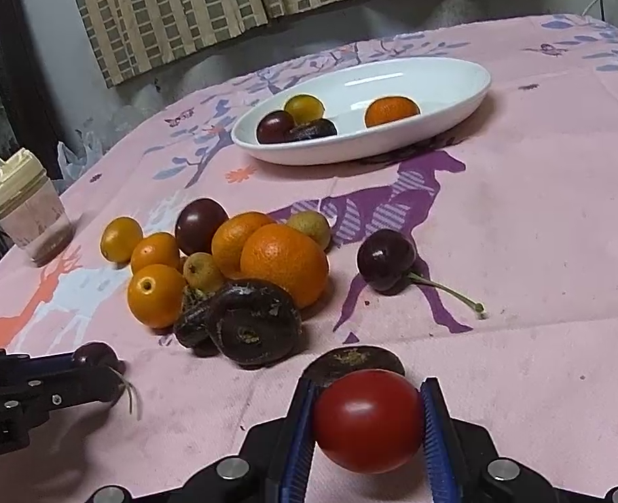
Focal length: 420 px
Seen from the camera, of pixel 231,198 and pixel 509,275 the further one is pixel 231,198.
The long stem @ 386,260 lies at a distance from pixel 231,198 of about 19 cm.
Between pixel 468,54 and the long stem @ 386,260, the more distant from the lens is pixel 468,54.
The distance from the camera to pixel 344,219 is 27 cm.
